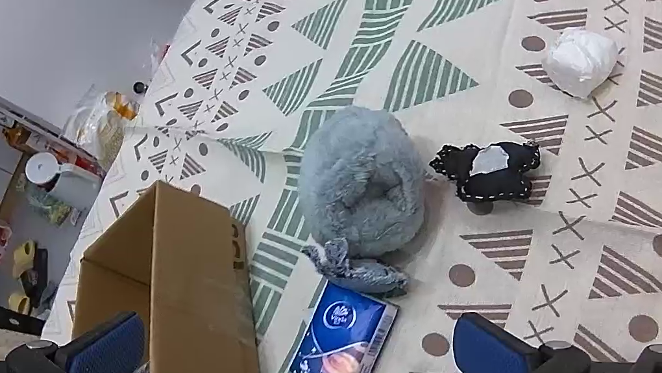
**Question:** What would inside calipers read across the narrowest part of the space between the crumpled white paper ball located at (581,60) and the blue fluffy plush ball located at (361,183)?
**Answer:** Approx. 10.1 cm

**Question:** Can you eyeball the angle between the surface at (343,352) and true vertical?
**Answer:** Approx. 82°

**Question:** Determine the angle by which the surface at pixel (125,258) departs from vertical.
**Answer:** Approx. 9°

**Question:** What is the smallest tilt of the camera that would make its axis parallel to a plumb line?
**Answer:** Approx. 45°

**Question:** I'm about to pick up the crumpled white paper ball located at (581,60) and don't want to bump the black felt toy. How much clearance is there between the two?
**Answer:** Approx. 4.6 cm

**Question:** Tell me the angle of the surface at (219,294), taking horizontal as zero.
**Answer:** Approx. 88°

